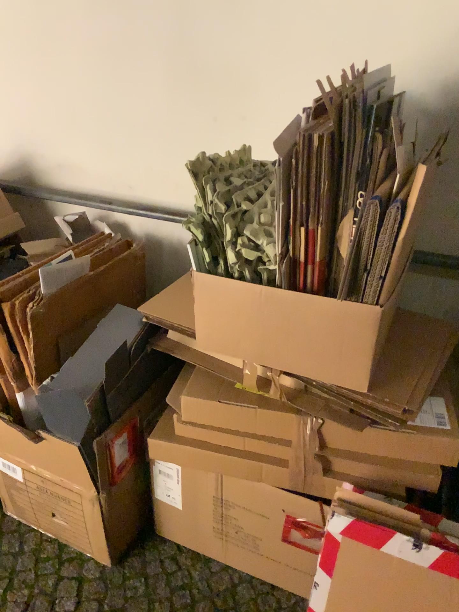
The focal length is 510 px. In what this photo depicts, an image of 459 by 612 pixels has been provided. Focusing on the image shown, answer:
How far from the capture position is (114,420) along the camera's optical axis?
49.4 inches

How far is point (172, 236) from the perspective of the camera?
5.41 feet

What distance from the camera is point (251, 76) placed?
132cm

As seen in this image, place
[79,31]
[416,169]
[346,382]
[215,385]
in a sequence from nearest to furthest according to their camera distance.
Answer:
[416,169]
[346,382]
[215,385]
[79,31]

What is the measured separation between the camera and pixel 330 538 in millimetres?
941

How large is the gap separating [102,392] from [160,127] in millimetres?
788

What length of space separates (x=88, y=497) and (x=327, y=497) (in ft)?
2.09

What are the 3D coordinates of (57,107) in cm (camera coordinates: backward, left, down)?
(-159, 54, -60)

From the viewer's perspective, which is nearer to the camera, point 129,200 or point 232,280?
point 232,280

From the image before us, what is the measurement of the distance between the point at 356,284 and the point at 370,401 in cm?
26

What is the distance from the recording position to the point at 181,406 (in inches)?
45.5

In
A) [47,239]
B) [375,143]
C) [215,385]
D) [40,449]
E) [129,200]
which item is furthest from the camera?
[47,239]

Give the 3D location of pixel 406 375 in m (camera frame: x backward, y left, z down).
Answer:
(-1.06, -0.37, 0.16)

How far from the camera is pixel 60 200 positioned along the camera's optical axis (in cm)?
174

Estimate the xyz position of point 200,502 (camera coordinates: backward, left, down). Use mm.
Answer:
(-1373, 75, 550)

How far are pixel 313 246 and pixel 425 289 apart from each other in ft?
1.90

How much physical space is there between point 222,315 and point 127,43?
0.87m

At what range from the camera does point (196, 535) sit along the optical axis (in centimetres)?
147

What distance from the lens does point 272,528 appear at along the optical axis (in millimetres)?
1292

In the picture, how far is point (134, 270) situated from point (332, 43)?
0.81 meters

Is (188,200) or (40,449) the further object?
(188,200)

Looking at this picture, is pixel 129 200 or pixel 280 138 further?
pixel 129 200

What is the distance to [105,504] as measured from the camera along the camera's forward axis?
4.52ft
